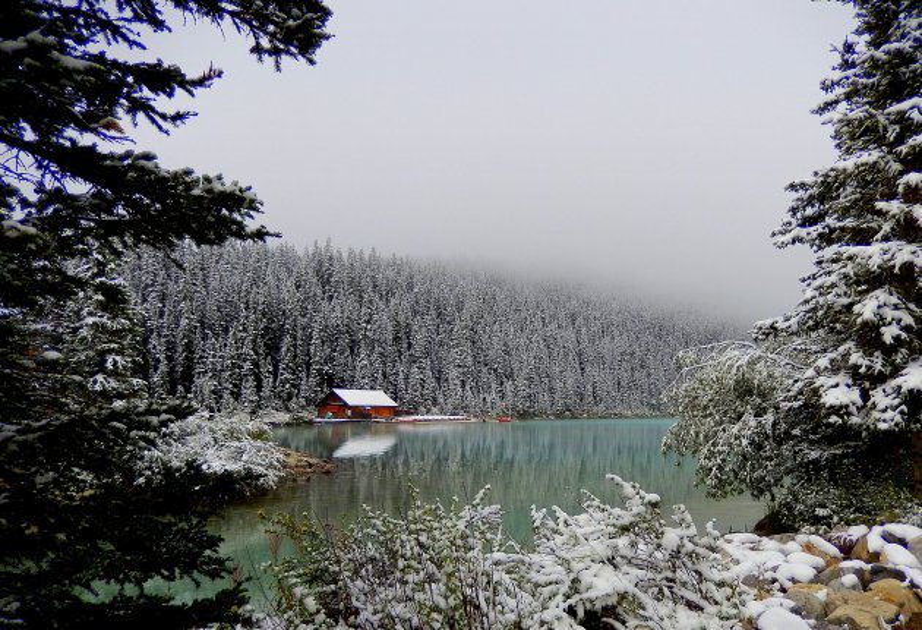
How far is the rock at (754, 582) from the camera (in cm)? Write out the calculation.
Opposite edges: (741, 579), (770, 584)
Physical size: about 30.4 cm
Size in pixels = sqrt((770 - 741)^2 + (584 - 579)^2) = 29 px
Focal length: about 530 px
Depth = focal length * physical size / size in pixels = 530 * 30.4 / 29 = 555.6 cm
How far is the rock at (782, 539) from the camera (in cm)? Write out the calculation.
Opposite edges: (769, 537), (796, 535)
Physical size: about 35.1 cm
Size in pixels = sqrt((796 - 769)^2 + (537 - 535)^2) = 27 px
Depth = focal length * physical size / size in pixels = 530 * 35.1 / 27 = 689.0 cm
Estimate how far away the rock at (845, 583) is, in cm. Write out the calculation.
Opposite edges: (827, 584), (862, 586)
Physical size: about 34.6 cm
Size in pixels = sqrt((862 - 827)^2 + (586 - 584)^2) = 35 px
Depth = focal length * physical size / size in pixels = 530 * 34.6 / 35 = 523.9 cm
